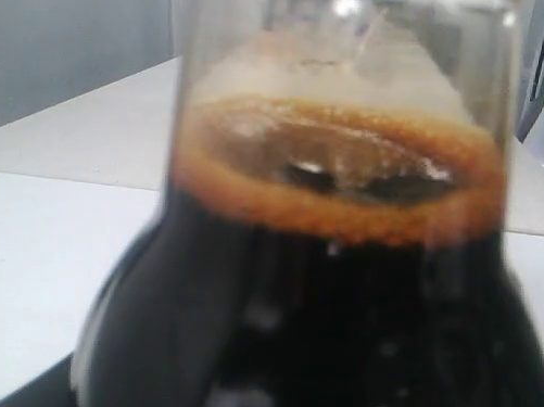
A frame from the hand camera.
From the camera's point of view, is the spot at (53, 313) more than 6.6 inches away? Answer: Yes.
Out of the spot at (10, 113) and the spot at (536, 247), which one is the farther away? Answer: The spot at (10, 113).
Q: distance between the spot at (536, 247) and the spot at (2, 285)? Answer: About 16.7 inches.
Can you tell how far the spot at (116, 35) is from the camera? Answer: About 63.0 inches.
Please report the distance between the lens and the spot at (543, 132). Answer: About 101.6 inches.
